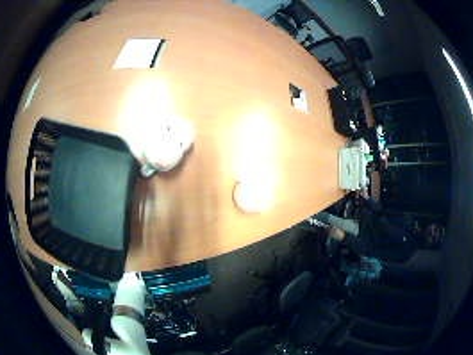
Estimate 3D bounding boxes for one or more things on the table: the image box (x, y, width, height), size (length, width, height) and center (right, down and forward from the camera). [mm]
1. white round object: [234, 180, 39, 34]; [93, 91, 113]; [36, 59, 413] mm

